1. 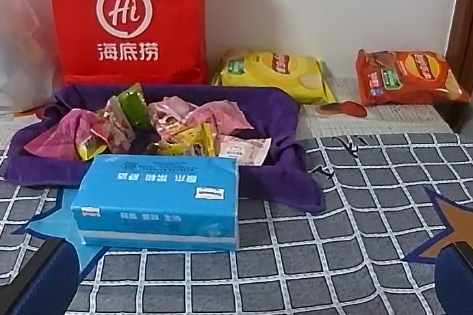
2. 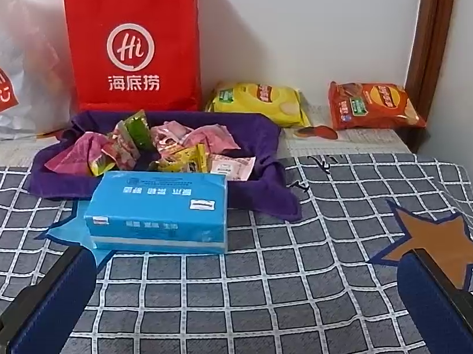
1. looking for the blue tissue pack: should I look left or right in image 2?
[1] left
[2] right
1
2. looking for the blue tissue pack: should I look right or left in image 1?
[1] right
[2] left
2
